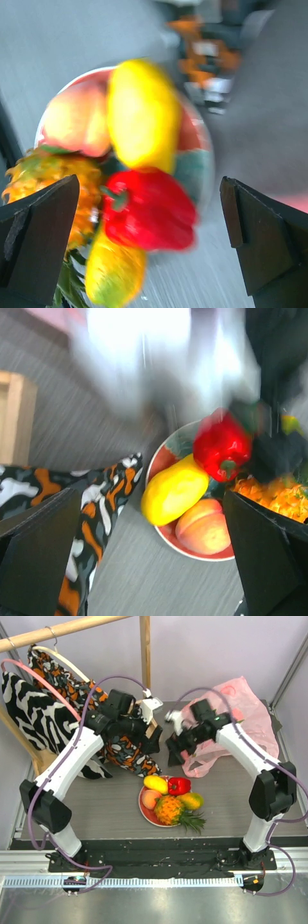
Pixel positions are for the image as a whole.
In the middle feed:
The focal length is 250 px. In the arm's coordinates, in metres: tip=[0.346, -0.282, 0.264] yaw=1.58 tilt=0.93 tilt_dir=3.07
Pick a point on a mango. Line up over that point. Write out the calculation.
Mango: at (174, 490)
Going straight down, the gripper lands at: (136, 483)
Error right in the image ≈ 0.048 m
Error up in the image ≈ -0.008 m
Image right, in the arm's axes = (cos(yaw), sin(yaw)) = (cos(1.58), sin(1.58)) = (-0.009, 1.000)
Image up, in the arm's axes = (-sin(yaw), cos(yaw)) = (-1.000, -0.009)
Move = error right × image right + error up × image up = 0.048 × (-0.009, 1.000) + (-0.008) × (-1.000, -0.009) = (0.008, 0.048) m
New position = tip + move = (0.346, -0.282) + (0.008, 0.048) = (0.354, -0.234) m
Length of the move = √(0.008² + 0.048²) = 0.049 m
Lined up before the move (within 0.02 m)? 0.049 ≥ 0.02, so no
